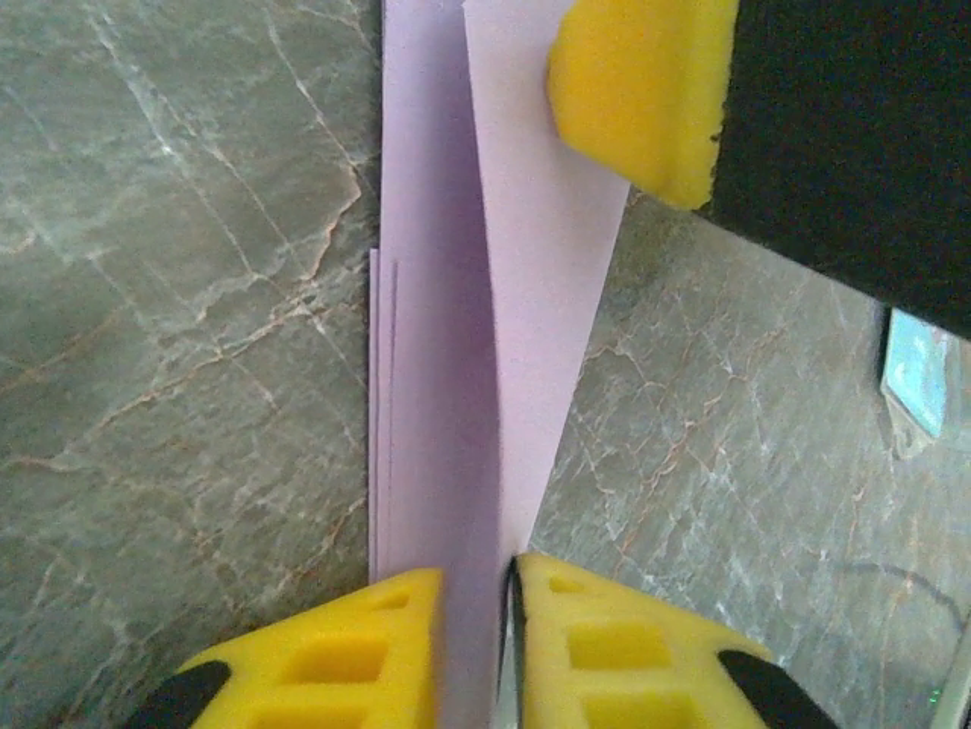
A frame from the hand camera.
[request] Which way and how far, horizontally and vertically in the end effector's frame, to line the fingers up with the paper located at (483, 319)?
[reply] left by 0.001 meters, up by 0.035 meters
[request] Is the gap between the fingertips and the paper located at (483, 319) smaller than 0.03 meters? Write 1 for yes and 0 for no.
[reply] 0
